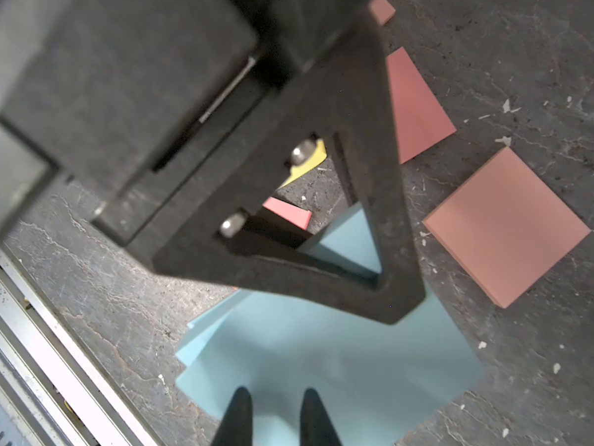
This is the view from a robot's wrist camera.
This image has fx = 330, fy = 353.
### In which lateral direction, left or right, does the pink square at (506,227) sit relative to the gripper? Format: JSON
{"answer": "right"}

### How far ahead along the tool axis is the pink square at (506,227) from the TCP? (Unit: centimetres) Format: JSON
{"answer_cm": 15.1}

